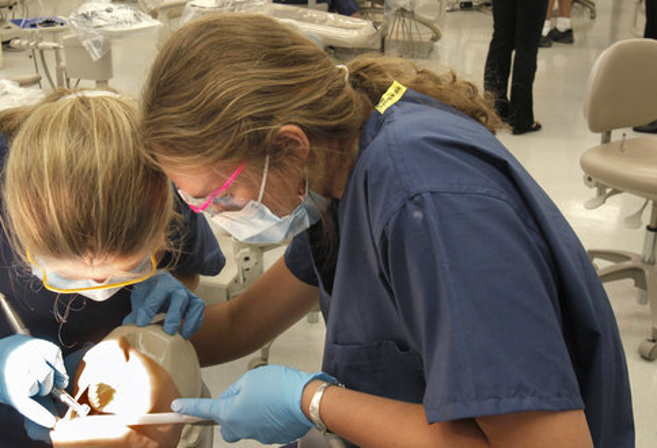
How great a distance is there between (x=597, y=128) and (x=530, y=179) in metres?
1.62

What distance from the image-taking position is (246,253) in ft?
6.73

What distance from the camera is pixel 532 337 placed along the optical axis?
2.37 ft

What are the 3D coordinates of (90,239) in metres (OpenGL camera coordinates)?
(-0.30, -0.02, -0.96)

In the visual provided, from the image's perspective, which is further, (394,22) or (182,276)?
(394,22)

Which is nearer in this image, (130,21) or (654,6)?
(130,21)

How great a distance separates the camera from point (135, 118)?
3.32 ft

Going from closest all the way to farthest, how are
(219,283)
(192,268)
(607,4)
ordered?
(192,268), (219,283), (607,4)

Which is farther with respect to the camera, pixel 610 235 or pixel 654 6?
pixel 654 6

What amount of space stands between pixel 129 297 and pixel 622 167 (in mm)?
1562

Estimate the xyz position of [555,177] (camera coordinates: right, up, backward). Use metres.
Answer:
(1.02, 0.21, -3.43)

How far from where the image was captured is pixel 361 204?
870 mm

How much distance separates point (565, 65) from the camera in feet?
17.3

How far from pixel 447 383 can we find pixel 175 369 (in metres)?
0.47

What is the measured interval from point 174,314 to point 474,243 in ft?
1.82

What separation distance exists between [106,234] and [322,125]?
311 mm

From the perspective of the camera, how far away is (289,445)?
48.4 inches

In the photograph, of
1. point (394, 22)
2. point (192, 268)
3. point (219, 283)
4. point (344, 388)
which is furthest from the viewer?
point (394, 22)

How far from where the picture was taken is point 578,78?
4988 mm

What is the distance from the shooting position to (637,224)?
2.38 meters

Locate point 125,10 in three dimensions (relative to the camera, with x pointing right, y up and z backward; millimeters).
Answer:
(-679, 715, -2508)

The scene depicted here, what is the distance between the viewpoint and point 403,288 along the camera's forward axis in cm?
80

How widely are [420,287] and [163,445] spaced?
1.51ft
